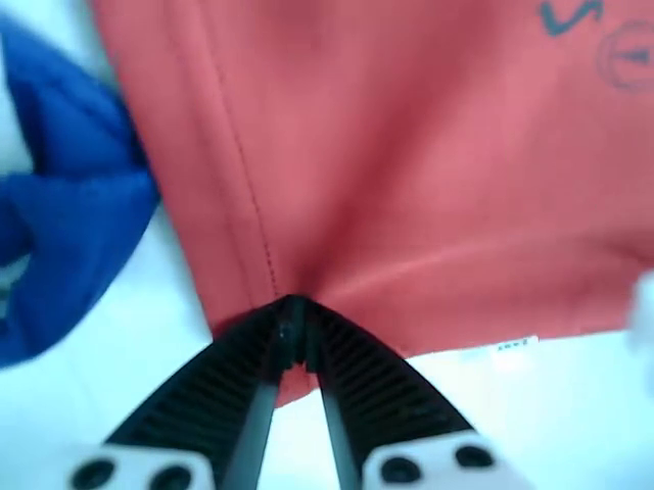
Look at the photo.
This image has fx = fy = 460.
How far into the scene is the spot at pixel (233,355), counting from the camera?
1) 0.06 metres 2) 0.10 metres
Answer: 2
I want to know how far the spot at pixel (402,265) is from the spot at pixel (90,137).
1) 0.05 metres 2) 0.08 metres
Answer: 2
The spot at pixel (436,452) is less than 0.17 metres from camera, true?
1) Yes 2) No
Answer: 1
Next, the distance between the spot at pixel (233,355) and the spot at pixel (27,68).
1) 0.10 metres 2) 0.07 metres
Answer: 2
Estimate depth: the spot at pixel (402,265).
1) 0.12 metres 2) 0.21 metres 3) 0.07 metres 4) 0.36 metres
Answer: 1
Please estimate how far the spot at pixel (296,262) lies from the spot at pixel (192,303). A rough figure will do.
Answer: 0.03 metres.
